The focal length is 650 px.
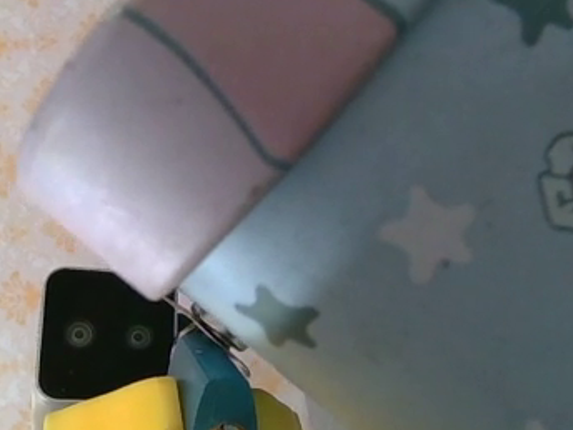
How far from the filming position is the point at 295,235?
0.210ft

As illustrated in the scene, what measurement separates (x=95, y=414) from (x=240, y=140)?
8.1 cm

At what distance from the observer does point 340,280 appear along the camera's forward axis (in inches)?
2.51

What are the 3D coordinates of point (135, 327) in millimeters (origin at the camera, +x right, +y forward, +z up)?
(-47, 200, -35)

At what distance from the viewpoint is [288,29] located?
0.191 ft

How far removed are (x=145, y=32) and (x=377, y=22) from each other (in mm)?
20

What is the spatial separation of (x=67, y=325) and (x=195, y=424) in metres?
0.102

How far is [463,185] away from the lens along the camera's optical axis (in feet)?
0.206

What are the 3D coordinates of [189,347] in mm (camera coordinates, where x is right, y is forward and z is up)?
(-18, 120, -25)

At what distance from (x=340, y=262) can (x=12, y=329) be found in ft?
2.326

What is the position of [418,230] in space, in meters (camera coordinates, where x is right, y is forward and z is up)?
(0.013, 0.063, -0.002)

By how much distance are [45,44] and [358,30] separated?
2.495 feet

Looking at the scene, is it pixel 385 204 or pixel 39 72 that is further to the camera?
pixel 39 72

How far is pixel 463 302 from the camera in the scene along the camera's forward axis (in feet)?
0.202

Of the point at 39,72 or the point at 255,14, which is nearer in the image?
the point at 255,14

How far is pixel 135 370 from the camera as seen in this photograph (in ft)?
0.645

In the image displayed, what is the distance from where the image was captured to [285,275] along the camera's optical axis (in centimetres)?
6.4

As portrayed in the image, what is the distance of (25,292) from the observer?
0.701 metres

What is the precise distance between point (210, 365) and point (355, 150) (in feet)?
0.200

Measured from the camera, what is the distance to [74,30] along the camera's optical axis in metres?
0.752
